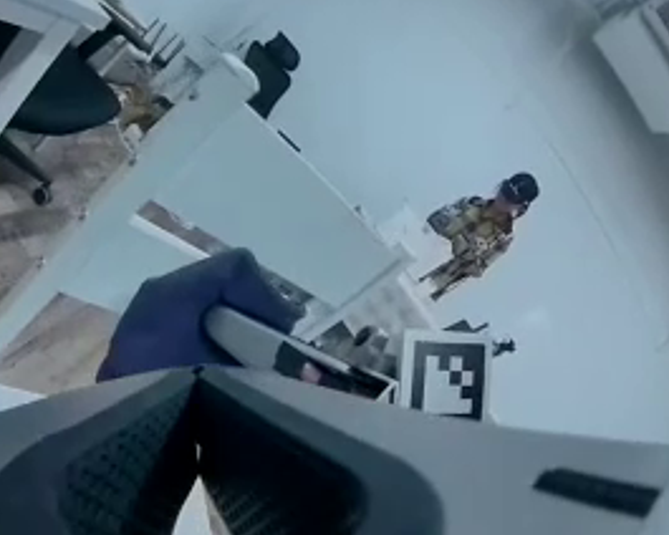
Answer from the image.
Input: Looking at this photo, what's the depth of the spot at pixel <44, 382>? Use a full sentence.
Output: The depth of the spot at pixel <44, 382> is 75.7 cm.
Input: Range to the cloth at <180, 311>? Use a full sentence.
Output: The distance from the camera to the cloth at <180, 311> is 26.6 cm.
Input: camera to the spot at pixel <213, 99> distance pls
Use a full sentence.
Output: The spot at pixel <213, 99> has a depth from the camera of 22.0 cm.
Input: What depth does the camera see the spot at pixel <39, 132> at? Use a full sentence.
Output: Measured from the camera, the spot at pixel <39, 132> is 63.3 cm away.
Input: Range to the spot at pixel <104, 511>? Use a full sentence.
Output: The camera is separated from the spot at pixel <104, 511> by 6.8 cm.
